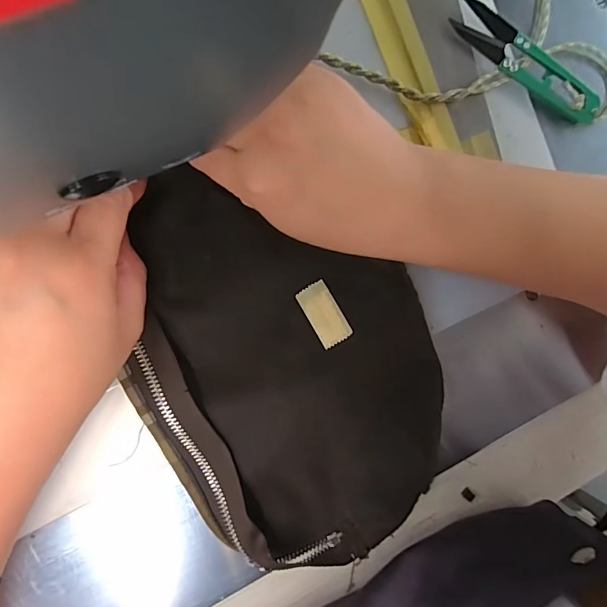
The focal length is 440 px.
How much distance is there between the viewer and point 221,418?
23.7 cm

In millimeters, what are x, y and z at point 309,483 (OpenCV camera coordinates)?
(3, 106, 257)

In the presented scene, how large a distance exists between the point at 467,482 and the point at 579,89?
258 millimetres

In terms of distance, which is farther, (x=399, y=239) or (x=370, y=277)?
(x=370, y=277)

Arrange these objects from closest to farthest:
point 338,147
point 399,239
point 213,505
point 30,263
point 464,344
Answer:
point 30,263 → point 338,147 → point 399,239 → point 213,505 → point 464,344

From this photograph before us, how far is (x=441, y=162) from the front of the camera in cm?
20.9

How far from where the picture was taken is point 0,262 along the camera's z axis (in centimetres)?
16.2

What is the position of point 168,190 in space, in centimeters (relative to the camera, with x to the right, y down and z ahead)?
(-7.1, -5.9, 22.9)

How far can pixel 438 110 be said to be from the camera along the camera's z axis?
257 mm

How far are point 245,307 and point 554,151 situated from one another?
22.0 cm

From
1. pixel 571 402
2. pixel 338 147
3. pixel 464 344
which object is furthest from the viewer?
pixel 464 344

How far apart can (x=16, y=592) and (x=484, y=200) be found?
374mm

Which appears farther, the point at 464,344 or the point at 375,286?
the point at 464,344

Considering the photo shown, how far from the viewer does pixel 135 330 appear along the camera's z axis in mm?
209

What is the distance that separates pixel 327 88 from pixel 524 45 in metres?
0.153

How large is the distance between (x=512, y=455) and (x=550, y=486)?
0.041 m

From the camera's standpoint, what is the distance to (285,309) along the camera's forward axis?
242 millimetres

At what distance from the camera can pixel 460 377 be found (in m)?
0.386

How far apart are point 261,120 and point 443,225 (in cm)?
9.7

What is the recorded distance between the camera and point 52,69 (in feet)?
0.566

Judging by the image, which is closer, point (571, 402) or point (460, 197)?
point (460, 197)

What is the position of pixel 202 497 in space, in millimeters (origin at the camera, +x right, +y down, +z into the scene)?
(-56, 108, 244)

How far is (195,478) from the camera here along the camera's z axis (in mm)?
243
